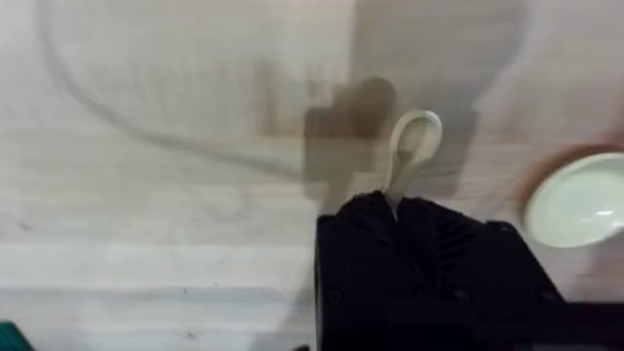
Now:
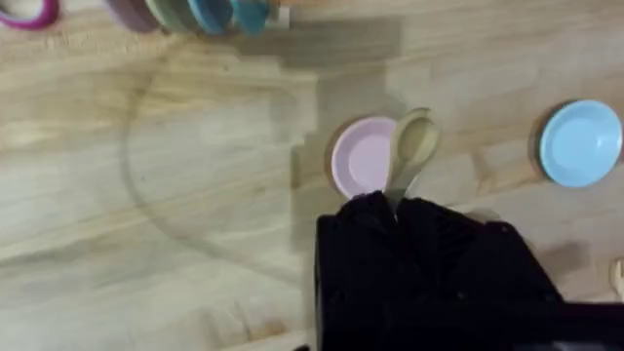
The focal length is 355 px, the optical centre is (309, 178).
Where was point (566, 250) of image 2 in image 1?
out of view
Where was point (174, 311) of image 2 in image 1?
[214, 53]
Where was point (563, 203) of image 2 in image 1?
out of view
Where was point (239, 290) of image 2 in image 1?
[330, 46]
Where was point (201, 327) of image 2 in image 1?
[252, 93]
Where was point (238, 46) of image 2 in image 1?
out of view
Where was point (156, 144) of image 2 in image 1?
out of view
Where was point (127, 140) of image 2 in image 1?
out of view
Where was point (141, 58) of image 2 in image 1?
out of view
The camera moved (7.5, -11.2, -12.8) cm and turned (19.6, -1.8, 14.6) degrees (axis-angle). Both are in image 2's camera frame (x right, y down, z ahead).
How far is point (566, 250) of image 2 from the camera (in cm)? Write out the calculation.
In image 1: out of view, so can't triangulate
Depth by eye ~ 35.9 cm
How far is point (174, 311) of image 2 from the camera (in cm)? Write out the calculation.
In image 1: (214, 53)
Lens distortion: small
Without the rotation = (214, 53) rotated by (-19.6, 1.8, -14.6) degrees = (218, 203)
Disparity in y = 203 - 311 = -108 px
Pixels from centre = 203 - 178 = 25 px
Depth = (focal length * move down - pixels from centre * move ahead) / disparity = (355 * (-11.2) - 25 * (-12.8)) / (-108) = (-3976 - (-320)) / (-108) = -3656 / (-108) = 33.9 cm
